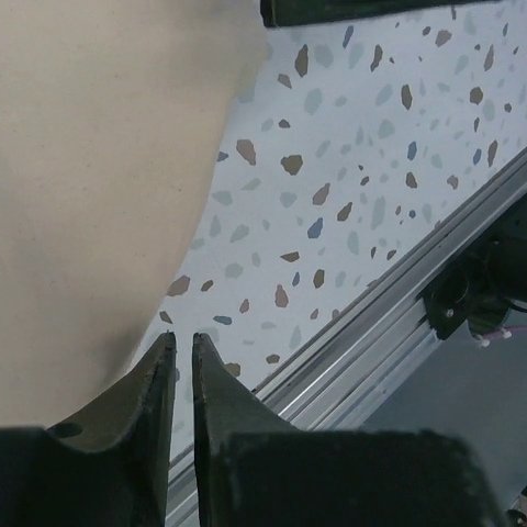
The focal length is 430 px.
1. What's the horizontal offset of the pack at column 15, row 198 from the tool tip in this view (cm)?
left by 8.1 centimetres
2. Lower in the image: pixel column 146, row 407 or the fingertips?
pixel column 146, row 407
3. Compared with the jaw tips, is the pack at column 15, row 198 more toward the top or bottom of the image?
top
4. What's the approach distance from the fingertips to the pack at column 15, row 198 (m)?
approximately 0.075 metres
